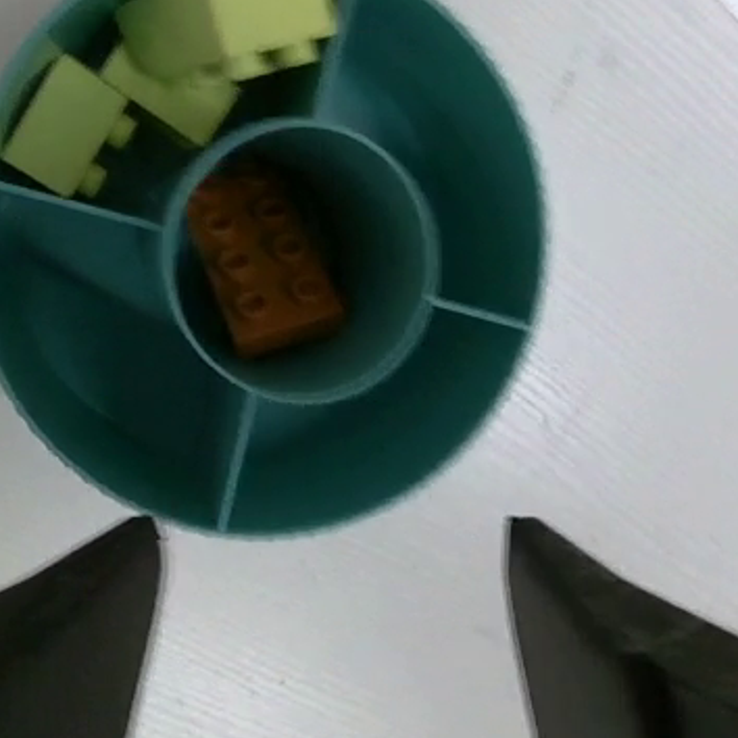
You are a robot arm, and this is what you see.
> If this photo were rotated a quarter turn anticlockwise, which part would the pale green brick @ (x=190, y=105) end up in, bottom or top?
bottom
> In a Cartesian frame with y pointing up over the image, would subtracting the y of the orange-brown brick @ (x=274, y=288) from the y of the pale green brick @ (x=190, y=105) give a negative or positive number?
positive
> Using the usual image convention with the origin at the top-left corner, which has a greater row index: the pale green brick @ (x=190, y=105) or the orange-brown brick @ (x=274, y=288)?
the orange-brown brick
